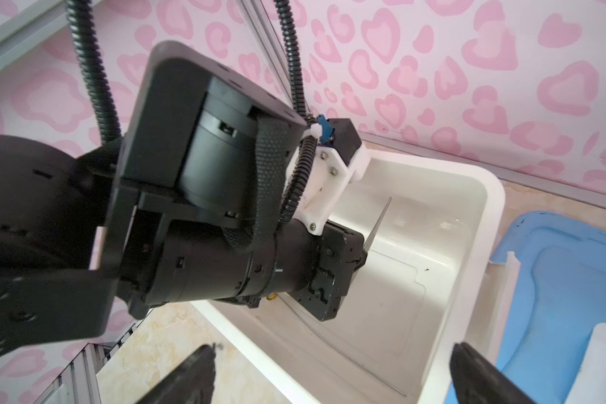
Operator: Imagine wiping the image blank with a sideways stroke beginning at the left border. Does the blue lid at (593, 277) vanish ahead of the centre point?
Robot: no
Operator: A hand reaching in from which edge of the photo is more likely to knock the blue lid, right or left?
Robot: right
